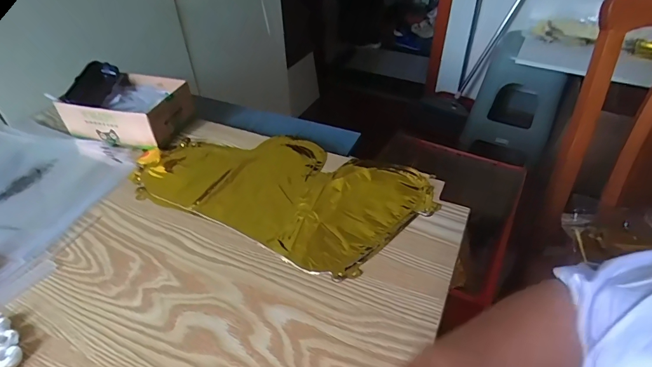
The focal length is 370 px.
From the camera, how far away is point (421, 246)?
0.47 m

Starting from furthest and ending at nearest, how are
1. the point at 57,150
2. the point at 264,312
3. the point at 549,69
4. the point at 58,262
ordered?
the point at 549,69, the point at 57,150, the point at 58,262, the point at 264,312

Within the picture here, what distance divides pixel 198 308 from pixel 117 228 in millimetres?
187

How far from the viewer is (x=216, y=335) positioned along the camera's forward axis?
0.38 metres

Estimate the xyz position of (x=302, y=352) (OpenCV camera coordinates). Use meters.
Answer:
(-0.023, 0.165, 0.366)

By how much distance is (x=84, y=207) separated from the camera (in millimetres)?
537

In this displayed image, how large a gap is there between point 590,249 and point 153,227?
0.85m

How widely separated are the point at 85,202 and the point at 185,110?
9.30 inches

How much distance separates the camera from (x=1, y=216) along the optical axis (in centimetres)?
51.5

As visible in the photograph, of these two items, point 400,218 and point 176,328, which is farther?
point 400,218

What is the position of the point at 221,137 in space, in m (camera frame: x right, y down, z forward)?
(-0.185, -0.082, 0.660)

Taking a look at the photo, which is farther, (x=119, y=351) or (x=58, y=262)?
(x=58, y=262)

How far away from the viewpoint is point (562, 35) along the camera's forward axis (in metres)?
2.30

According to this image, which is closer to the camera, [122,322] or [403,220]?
[122,322]

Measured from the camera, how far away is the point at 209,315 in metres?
0.40

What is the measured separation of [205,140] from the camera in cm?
65.1

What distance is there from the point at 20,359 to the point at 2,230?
0.22 m

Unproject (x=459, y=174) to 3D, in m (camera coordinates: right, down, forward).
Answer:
(0.380, -0.024, 1.059)

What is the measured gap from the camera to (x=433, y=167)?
1081 millimetres

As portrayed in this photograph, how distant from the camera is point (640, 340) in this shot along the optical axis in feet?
0.78

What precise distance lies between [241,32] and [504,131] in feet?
4.70

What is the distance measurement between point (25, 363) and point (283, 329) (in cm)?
25.5

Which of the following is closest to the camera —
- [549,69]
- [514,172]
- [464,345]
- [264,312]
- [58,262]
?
[464,345]
